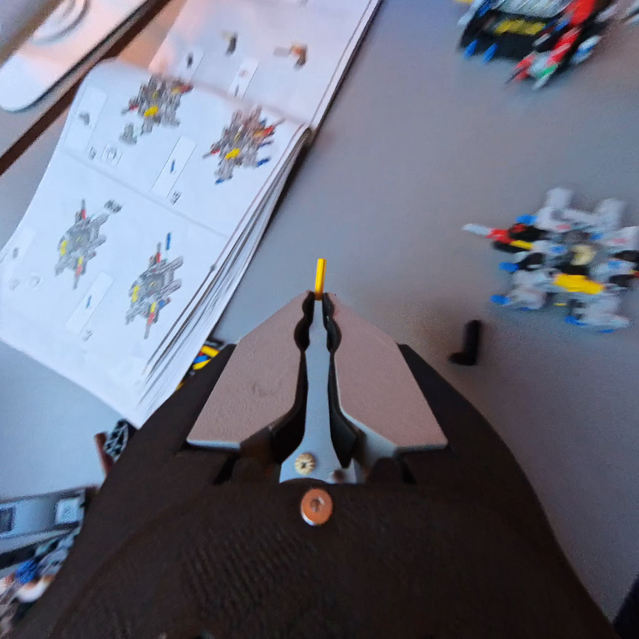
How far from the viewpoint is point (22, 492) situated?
19.8cm

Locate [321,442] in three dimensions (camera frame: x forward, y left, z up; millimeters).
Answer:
(183, -1, -84)

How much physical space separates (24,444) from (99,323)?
4.13 inches

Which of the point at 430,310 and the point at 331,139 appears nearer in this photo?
the point at 430,310

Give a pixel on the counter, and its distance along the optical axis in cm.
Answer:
[397,207], 21.2 cm

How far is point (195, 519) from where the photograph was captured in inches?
1.89

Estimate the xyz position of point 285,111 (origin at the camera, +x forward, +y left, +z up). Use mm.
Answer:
(236, 30, 184)

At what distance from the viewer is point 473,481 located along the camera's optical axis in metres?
0.057

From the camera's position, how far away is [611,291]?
0.160m

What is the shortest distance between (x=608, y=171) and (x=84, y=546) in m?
0.331

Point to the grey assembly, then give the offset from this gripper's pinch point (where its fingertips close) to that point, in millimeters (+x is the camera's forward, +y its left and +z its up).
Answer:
(567, 263), offset (21, -160, 21)

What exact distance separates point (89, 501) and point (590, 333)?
36.4cm

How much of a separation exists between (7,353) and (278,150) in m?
0.282

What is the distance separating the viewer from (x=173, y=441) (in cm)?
6.5

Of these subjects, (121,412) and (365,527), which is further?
(121,412)

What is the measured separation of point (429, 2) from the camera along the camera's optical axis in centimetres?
24.8

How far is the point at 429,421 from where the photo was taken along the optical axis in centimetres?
6.9

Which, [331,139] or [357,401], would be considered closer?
[357,401]

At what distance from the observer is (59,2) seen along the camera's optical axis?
8.87 inches

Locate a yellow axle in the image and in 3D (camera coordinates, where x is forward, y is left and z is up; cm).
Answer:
(320, 276), at (14.8, 0.0, 2.4)
